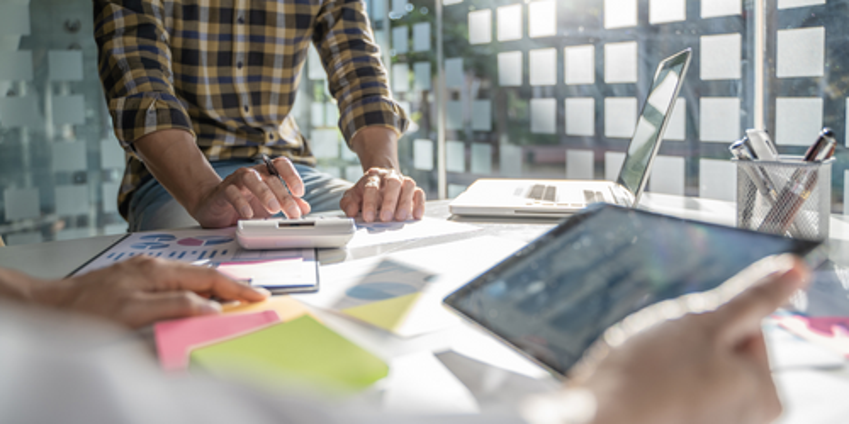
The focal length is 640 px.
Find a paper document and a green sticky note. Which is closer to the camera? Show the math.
Paper document: pixel (216, 256), depth ≈ 57.3 cm
Green sticky note: pixel (294, 357), depth ≈ 34.0 cm
Comparison: 34.0 < 57.3
Closer to the camera: green sticky note
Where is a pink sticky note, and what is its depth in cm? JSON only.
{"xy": [202, 334], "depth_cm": 36.6}
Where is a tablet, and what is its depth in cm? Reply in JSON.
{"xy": [605, 278], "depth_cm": 36.6}
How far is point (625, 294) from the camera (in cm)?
34.9
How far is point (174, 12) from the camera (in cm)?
97.6
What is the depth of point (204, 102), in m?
1.01
